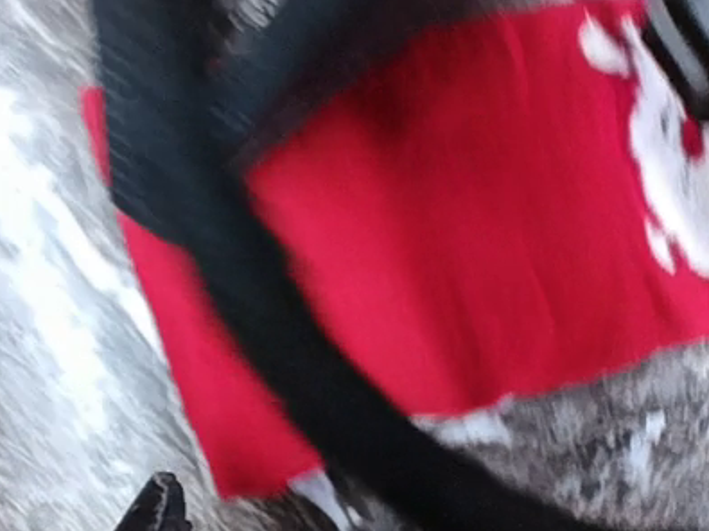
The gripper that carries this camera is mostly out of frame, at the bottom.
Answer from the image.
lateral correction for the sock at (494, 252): right
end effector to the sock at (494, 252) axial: 5 cm
